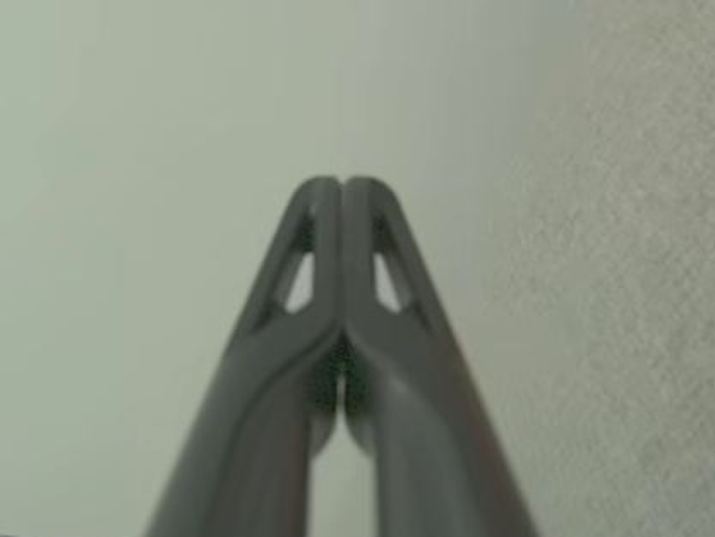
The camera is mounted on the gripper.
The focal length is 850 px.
range to pixel 654,201:
284 mm
nearer to lens (pixel 218,175 / pixel 146,316):
Pixel 218,175
distance from pixel 218,175 to pixel 679,412:
634 mm
3D distance between pixel 146,316 and pixel 654,201:
757 mm
more remote of pixel 578,210 and pixel 679,412:
Pixel 578,210
extra camera distance pixel 573,189 compared to pixel 693,326:
99 mm
